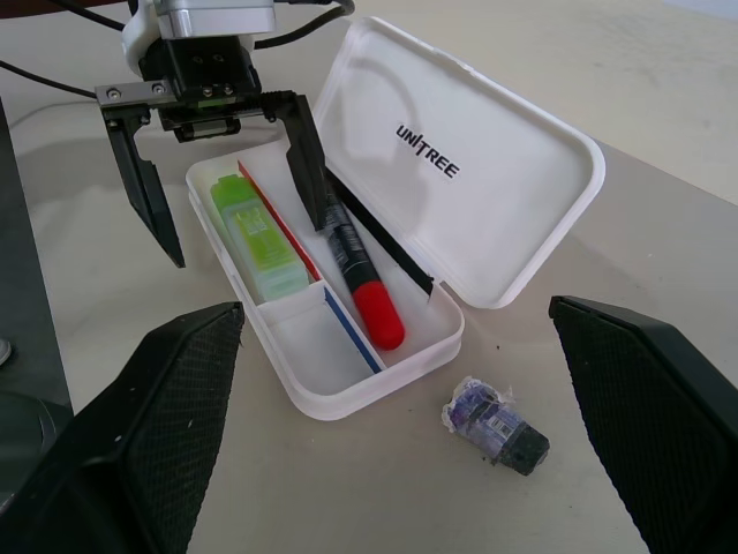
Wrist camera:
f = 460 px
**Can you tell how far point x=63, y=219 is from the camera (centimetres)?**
28.8 centimetres

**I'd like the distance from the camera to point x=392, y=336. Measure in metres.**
0.218 metres

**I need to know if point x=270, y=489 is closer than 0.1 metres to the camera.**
No

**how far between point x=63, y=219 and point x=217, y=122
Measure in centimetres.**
12.7 centimetres

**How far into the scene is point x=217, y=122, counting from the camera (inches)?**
9.7 inches

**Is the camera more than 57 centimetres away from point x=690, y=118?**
No

